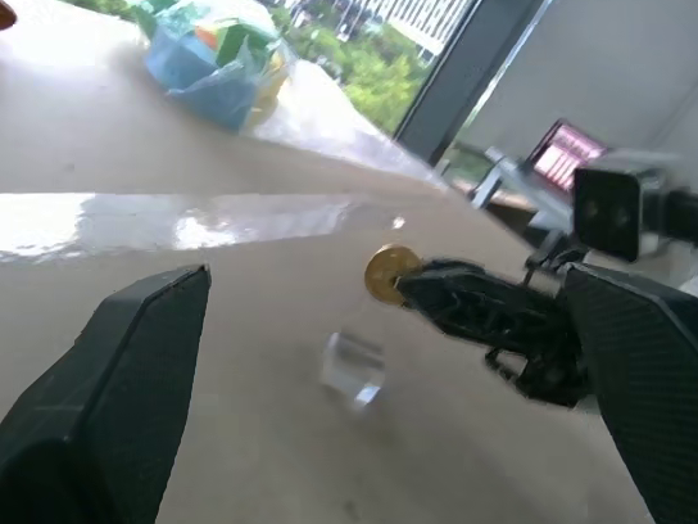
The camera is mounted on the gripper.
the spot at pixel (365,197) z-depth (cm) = 54.2
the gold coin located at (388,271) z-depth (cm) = 25.2
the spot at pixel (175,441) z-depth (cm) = 7.9
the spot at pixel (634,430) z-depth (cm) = 7.8
